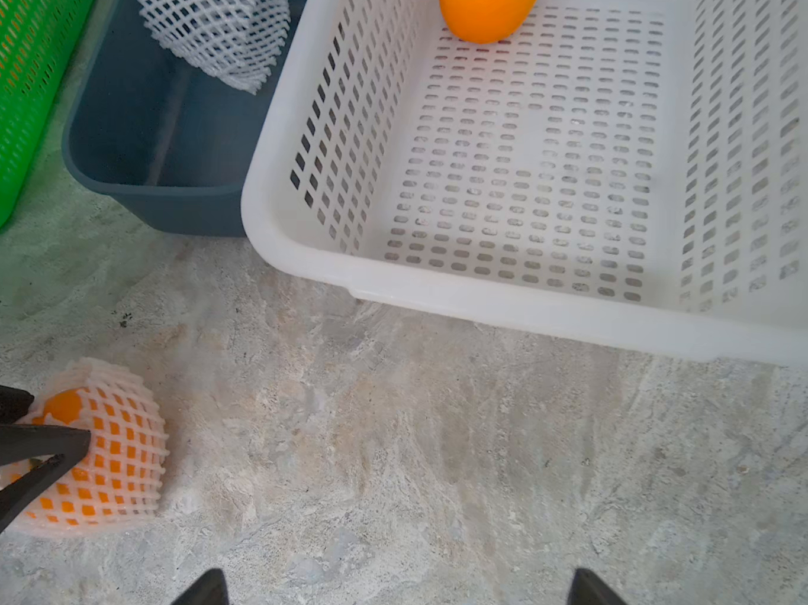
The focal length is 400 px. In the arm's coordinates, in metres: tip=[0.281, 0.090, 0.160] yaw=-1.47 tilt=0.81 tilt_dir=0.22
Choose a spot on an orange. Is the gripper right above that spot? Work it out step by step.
Orange: at (483, 9)
Spot straight below the gripper: (424, 540)
Error right in the image ≈ 0.050 m
Error up in the image ≈ 0.337 m
Image right, in the arm's axes = (cos(yaw), sin(yaw)) = (cos(-1.47), sin(-1.47)) = (0.101, -0.995)
Image up, in the arm's axes = (-sin(yaw), cos(yaw)) = (0.995, 0.101)
Move = error right × image right + error up × image up = 0.050 × (0.101, -0.995) + 0.337 × (0.995, 0.101) = (0.340, -0.016) m
Goal = tip + move = (0.281, 0.090) + (0.340, -0.016) = (0.621, 0.074) m
Distance to move = √(0.340² + (-0.016)²) = 0.340 m
Lined up (within 0.02 m)? 0.340 ≥ 0.02, so no
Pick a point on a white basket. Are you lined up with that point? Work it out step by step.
White basket: at (633, 177)
Spot straight below the gripper: (424, 540)
Error right in the image ≈ 0.148 m
Error up in the image ≈ 0.220 m
Image right, in the arm's axes = (cos(yaw), sin(yaw)) = (cos(-1.47), sin(-1.47)) = (0.101, -0.995)
Image up, in the arm's axes = (-sin(yaw), cos(yaw)) = (0.995, 0.101)
Move = error right × image right + error up × image up = 0.148 × (0.101, -0.995) + 0.220 × (0.995, 0.101) = (0.234, -0.125) m
Goal = tip + move = (0.281, 0.090) + (0.234, -0.125) = (0.515, -0.035) m
Distance to move = √(0.234² + (-0.125)²) = 0.265 m
Lined up (within 0.02 m)? 0.265 ≥ 0.02, so no
